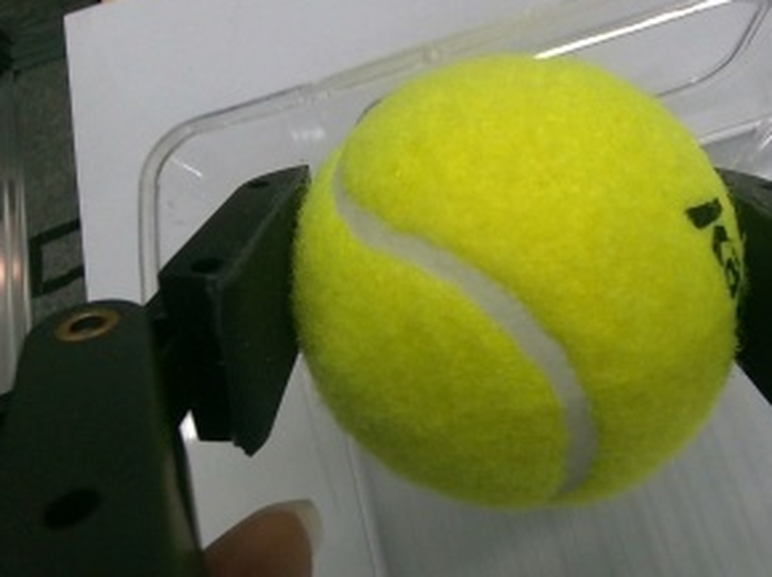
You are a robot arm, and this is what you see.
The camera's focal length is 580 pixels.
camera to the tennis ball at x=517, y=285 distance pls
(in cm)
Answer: 7.2 centimeters
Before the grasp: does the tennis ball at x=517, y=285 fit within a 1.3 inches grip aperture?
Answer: No
